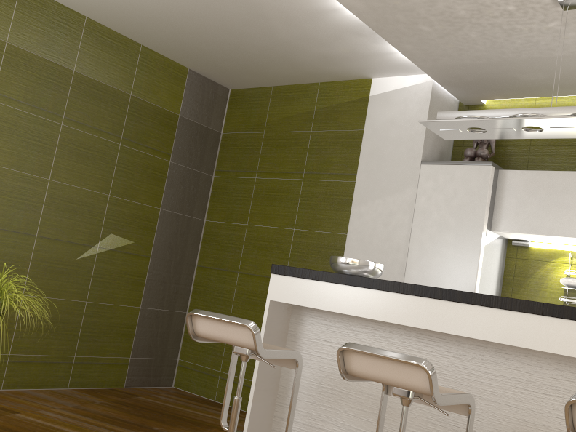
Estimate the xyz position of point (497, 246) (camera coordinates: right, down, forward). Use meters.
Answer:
(1.47, 0.21, 4.47)

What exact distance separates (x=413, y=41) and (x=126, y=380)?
349 centimetres

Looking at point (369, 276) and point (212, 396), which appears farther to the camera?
point (212, 396)

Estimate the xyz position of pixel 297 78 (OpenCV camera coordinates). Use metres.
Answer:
(0.08, -1.15, 5.40)

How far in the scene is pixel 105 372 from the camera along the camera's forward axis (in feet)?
17.0

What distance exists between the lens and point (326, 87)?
210 inches

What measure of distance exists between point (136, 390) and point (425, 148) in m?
3.01

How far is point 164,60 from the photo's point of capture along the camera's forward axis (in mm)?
5429

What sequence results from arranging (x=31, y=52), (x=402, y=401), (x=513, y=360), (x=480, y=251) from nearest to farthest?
(x=402, y=401)
(x=513, y=360)
(x=480, y=251)
(x=31, y=52)

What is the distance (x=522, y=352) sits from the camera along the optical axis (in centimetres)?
284

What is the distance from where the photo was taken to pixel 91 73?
4.91 m

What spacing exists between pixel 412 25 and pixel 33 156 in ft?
9.05

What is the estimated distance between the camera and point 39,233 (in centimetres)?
468

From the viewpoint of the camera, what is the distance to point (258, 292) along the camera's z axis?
5353 millimetres

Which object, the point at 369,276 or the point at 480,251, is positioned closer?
the point at 369,276

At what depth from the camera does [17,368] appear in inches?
182

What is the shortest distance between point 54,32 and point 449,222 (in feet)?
10.2

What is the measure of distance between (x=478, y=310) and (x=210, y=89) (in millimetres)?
3764

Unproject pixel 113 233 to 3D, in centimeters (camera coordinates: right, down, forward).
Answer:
(-138, 14, 516)

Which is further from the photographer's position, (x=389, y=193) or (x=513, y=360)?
(x=389, y=193)

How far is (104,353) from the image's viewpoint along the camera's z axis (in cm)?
517

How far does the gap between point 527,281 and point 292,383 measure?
1.94m

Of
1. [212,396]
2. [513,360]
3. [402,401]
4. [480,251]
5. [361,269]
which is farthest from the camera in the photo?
[212,396]
